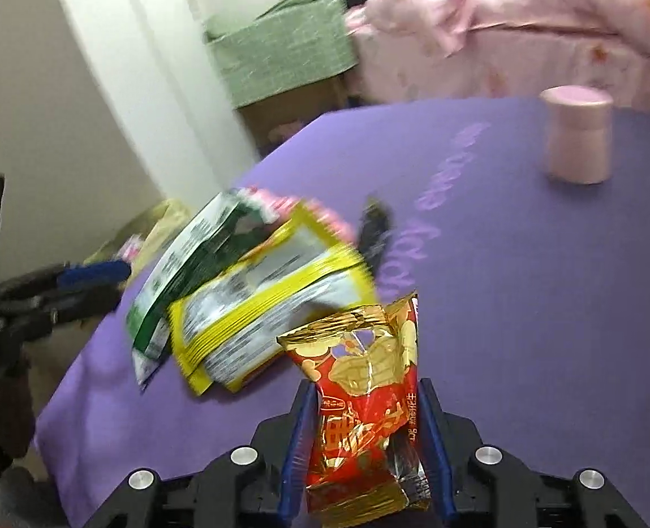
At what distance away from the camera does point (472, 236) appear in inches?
8.36

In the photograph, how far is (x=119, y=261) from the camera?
0.23 metres

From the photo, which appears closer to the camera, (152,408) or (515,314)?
(515,314)

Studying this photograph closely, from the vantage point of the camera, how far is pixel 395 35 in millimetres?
1006

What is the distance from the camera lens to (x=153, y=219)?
0.52 meters

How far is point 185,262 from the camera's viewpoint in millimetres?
251

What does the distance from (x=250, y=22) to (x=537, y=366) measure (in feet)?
6.62

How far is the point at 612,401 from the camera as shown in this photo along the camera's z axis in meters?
0.10

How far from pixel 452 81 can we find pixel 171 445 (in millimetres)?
982

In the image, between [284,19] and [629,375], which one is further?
[284,19]

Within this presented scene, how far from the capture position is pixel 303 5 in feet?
4.81

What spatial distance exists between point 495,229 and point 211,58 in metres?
1.83

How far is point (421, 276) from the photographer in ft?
0.67

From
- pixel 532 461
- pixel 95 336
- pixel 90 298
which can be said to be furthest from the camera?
pixel 95 336

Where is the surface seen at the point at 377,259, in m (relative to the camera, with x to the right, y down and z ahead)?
(0.032, -0.003, 0.218)

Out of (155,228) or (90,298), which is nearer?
(90,298)

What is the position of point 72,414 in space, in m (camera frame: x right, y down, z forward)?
(-0.236, 0.124, 0.236)

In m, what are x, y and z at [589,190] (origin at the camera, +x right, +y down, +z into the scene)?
(0.192, -0.062, 0.202)

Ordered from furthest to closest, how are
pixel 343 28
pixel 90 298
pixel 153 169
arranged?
pixel 343 28 > pixel 153 169 > pixel 90 298

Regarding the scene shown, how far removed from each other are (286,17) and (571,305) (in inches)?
75.65

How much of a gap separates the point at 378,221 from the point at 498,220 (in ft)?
0.27

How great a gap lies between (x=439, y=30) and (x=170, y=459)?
2.745ft

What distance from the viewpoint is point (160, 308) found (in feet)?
0.78
